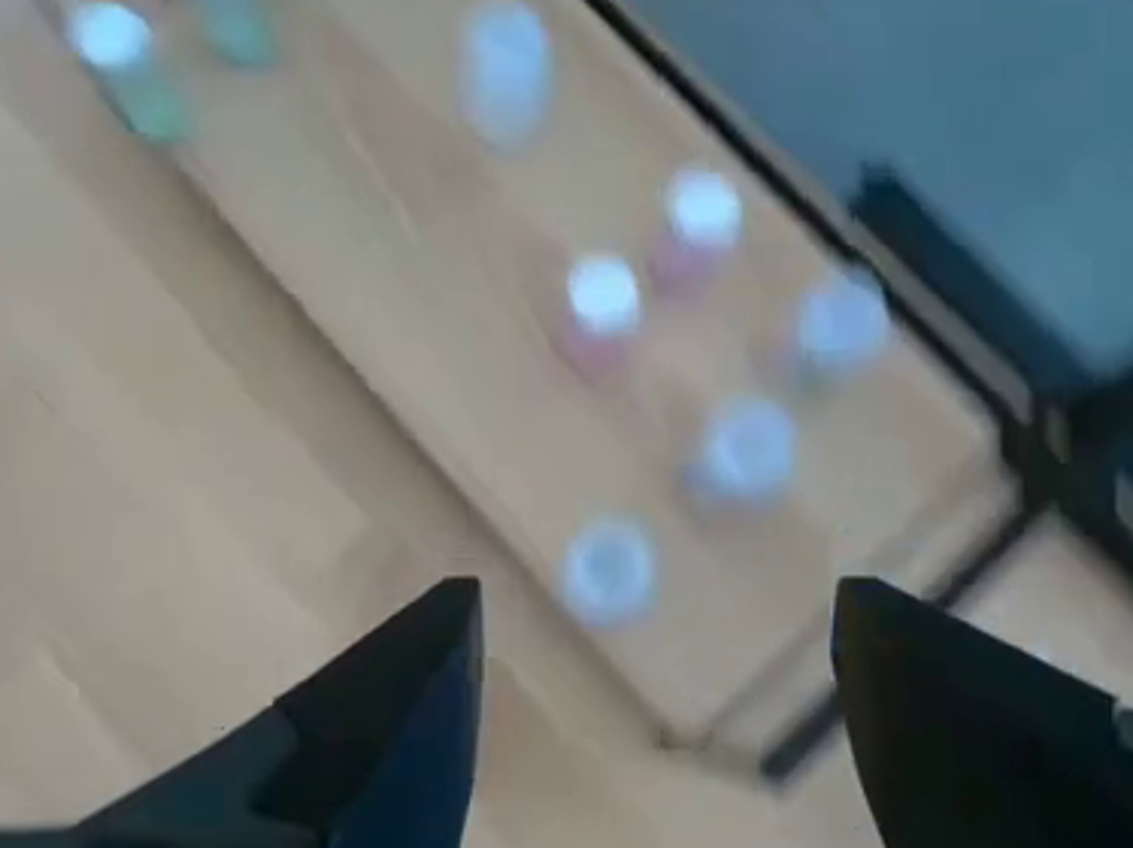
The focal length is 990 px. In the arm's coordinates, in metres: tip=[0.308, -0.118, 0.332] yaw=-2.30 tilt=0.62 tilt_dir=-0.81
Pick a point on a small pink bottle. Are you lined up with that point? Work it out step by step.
Small pink bottle: at (701, 198)
Where the gripper would land if it went straight down: (544, 685)
Error right in the picture ≈ 0.055 m
Error up in the picture ≈ 0.179 m
Picture right, in the arm's axes = (cos(yaw), sin(yaw)) = (cos(-2.30), sin(-2.30)) = (-0.666, -0.746)
Picture up, in the arm's axes = (-sin(yaw), cos(yaw)) = (0.746, -0.666)
Move = error right × picture right + error up × picture up = 0.055 × (-0.666, -0.746) + 0.179 × (0.746, -0.666) = (0.097, -0.160) m
Target = tip + move = (0.308, -0.118) + (0.097, -0.160) = (0.405, -0.278) m
Length of the move = √(0.097² + (-0.160)²) = 0.187 m
Lined up (within 0.02 m)? 0.187 ≥ 0.02, so no
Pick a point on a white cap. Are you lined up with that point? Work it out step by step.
White cap: at (607, 298)
Where the gripper would land if it went straight down: (544, 685)
Error right in the picture ≈ 0.018 m
Error up in the picture ≈ 0.137 m
Picture right, in the arm's axes = (cos(yaw), sin(yaw)) = (cos(-2.30), sin(-2.30)) = (-0.666, -0.746)
Picture up, in the arm's axes = (-sin(yaw), cos(yaw)) = (0.746, -0.666)
Move = error right × picture right + error up × picture up = 0.018 × (-0.666, -0.746) + 0.137 × (0.746, -0.666) = (0.090, -0.105) m
Target = tip + move = (0.308, -0.118) + (0.090, -0.105) = (0.398, -0.223) m
Length of the move = √(0.090² + (-0.105)²) = 0.138 m
Lined up (within 0.02 m)? 0.138 ≥ 0.02, so no
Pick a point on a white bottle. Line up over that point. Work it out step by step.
White bottle: at (507, 40)
Where the gripper would land if it went straight down: (544, 685)
Error right in the picture ≈ -0.020 m
Error up in the picture ≈ 0.248 m
Picture right, in the arm's axes = (cos(yaw), sin(yaw)) = (cos(-2.30), sin(-2.30)) = (-0.666, -0.746)
Picture up, in the arm's axes = (-sin(yaw), cos(yaw)) = (0.746, -0.666)
Move = error right × picture right + error up × picture up = -0.020 × (-0.666, -0.746) + 0.248 × (0.746, -0.666) = (0.198, -0.150) m
Target = tip + move = (0.308, -0.118) + (0.198, -0.150) = (0.506, -0.268) m
Length of the move = √(0.198² + (-0.150)²) = 0.248 m
Lined up before the move (within 0.02 m)? 0.248 ≥ 0.02, so no
